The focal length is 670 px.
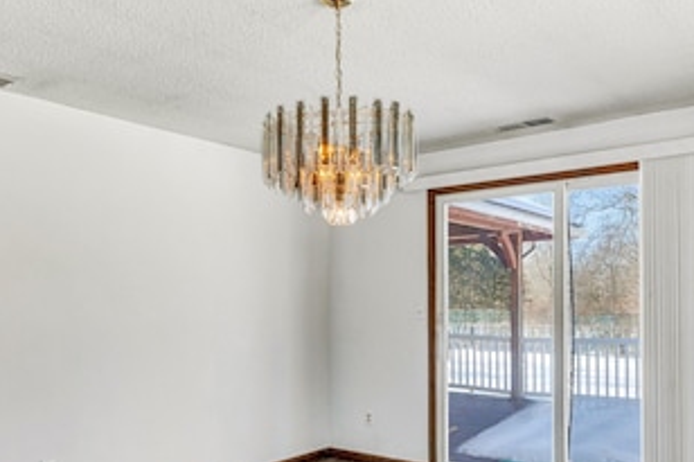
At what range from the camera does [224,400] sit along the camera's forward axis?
4855 millimetres

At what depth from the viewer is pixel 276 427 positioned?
5229 millimetres

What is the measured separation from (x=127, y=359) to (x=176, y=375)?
404 mm

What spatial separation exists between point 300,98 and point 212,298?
1.69 meters

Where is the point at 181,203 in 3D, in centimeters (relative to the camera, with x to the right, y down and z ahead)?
(-114, -16, 475)

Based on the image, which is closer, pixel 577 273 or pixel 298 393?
pixel 577 273

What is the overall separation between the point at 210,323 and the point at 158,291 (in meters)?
0.50

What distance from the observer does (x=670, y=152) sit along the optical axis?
404 cm

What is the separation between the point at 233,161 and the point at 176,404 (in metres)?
1.84

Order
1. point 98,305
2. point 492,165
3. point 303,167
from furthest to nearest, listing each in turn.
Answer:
point 492,165 > point 98,305 > point 303,167

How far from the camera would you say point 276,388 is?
5274 millimetres

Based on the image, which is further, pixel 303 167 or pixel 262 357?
pixel 262 357

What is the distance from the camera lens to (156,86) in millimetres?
3812

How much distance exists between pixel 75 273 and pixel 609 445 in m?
3.59

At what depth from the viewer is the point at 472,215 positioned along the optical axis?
518 cm

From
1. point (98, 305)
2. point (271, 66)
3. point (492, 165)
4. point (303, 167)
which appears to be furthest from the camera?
point (492, 165)

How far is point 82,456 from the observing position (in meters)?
3.93

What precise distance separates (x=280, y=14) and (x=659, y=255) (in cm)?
265

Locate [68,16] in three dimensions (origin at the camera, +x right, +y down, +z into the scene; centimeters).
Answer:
(-113, -85, 294)

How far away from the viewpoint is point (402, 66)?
349 cm

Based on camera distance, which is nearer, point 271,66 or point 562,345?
point 271,66

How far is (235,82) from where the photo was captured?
3.73m

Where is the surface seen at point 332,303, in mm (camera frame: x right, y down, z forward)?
(-121, 650, 5824)
